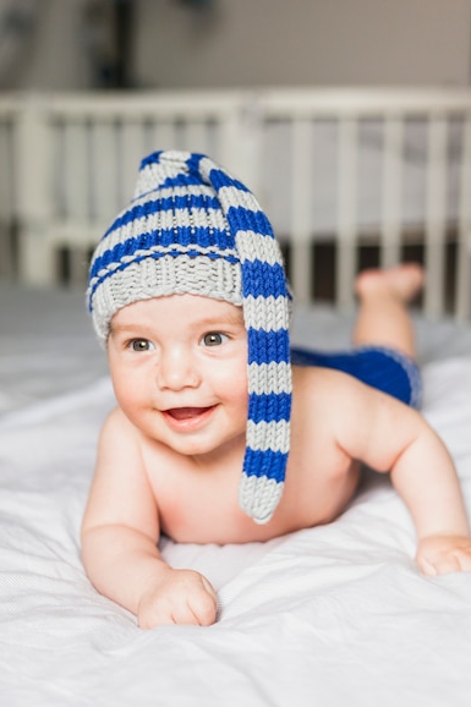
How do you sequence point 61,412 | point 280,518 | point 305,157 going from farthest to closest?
point 305,157
point 61,412
point 280,518

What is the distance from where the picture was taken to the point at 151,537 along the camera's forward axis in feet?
2.90

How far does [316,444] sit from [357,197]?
1.93m

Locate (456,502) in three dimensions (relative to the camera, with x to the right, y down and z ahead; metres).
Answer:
(0.20, 0.14, 0.88)

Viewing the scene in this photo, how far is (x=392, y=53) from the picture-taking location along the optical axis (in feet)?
12.0

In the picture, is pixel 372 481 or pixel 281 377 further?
pixel 372 481

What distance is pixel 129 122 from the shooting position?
9.30 feet

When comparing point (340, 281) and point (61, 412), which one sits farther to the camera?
point (340, 281)

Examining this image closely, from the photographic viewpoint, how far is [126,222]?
2.70 ft

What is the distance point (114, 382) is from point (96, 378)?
2.40ft

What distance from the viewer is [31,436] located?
1.15m

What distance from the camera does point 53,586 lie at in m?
0.80

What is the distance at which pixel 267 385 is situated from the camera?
746 millimetres

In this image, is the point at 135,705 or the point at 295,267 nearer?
the point at 135,705

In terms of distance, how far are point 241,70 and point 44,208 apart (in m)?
1.51

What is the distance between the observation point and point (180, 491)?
904 millimetres

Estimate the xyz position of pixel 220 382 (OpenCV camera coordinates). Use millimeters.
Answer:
(-12, 23, 767)

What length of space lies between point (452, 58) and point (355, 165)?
3.74ft

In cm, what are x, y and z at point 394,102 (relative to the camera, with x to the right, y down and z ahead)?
(42, -66, 249)

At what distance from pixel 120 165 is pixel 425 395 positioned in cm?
185

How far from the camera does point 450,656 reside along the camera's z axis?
640 mm

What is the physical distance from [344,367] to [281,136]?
5.34 ft

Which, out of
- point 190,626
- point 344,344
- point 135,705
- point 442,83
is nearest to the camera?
point 135,705
